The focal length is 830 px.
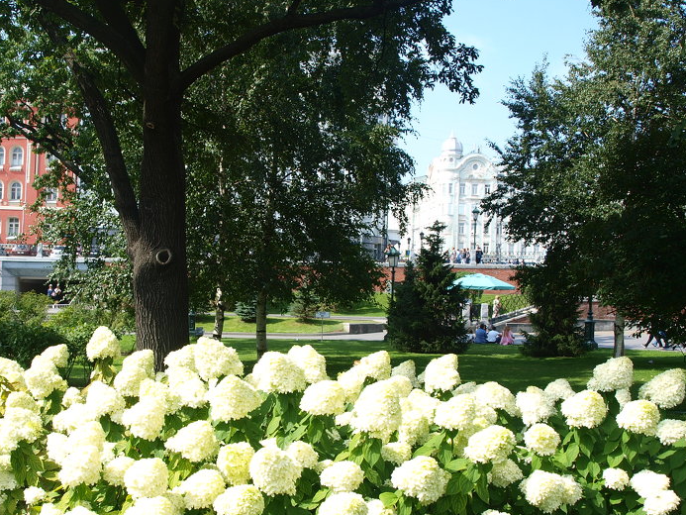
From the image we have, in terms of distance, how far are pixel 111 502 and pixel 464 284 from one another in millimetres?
40340

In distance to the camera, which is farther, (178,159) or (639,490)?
(178,159)

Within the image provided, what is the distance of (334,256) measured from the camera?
19.2m

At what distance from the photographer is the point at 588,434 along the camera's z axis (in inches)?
168

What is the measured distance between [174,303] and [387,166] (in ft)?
40.0

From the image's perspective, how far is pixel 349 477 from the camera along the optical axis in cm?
361

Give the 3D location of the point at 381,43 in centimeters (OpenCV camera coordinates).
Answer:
(53, -302, 1198)

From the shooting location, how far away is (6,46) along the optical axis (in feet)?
55.3

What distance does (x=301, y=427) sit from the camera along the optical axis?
4.05m

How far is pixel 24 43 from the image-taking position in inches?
611

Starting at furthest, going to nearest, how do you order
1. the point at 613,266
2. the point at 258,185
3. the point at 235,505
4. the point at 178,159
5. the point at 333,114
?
the point at 258,185 → the point at 333,114 → the point at 613,266 → the point at 178,159 → the point at 235,505

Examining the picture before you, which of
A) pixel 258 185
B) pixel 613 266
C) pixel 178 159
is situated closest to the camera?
pixel 178 159

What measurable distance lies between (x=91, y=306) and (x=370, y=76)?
10133 millimetres

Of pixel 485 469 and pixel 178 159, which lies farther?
pixel 178 159

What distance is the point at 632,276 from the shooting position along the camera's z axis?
38.3 ft

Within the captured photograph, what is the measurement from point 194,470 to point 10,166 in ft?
235

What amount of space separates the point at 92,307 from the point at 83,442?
1598cm

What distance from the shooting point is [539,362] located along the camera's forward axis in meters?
25.1

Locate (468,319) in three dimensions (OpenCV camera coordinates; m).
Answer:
(6.97, 3.47, 46.49)

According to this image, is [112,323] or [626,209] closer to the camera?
[626,209]

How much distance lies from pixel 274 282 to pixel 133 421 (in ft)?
47.1

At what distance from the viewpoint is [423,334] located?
92.9ft

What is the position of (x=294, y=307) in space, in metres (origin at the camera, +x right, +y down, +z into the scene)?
(-2.90, 2.99, 49.17)
